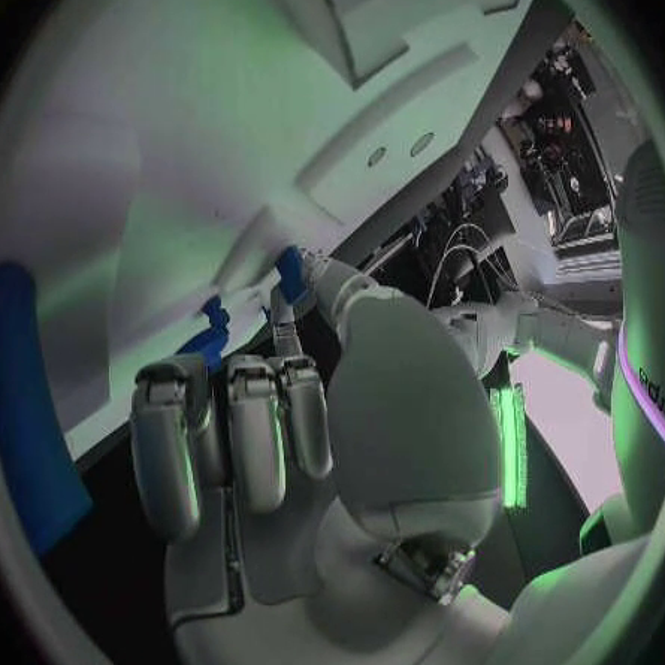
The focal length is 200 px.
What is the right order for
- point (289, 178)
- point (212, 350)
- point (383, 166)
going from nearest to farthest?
1. point (289, 178)
2. point (383, 166)
3. point (212, 350)

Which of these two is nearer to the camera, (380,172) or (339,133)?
(339,133)

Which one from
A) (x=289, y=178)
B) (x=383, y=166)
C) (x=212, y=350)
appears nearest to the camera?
(x=289, y=178)

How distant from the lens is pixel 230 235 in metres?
0.086

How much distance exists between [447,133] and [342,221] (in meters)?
0.117

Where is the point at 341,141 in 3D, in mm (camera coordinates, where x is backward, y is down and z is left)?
(-78, -72, -4)

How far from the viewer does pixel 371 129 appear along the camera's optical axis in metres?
0.075

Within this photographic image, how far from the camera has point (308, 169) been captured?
0.085 m

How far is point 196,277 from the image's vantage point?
8.9 centimetres

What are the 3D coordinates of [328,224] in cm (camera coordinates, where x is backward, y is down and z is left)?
(-15.9, -7.2, 0.4)

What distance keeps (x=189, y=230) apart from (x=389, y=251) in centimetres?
157.2

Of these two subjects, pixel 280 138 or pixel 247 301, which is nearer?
pixel 280 138

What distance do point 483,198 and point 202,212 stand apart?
1.574 metres

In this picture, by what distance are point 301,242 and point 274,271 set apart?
0.027 metres

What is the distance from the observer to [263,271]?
131mm

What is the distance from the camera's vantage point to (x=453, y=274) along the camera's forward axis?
1263 mm

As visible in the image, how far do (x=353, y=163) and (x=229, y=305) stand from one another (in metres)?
0.126

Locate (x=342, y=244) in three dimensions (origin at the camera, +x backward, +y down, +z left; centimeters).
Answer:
(-26.5, -9.7, -1.4)

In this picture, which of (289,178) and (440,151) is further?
(440,151)

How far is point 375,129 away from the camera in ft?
0.245

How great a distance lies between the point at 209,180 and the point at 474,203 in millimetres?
1575

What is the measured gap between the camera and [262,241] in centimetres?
9.8

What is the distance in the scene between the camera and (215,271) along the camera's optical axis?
100 millimetres
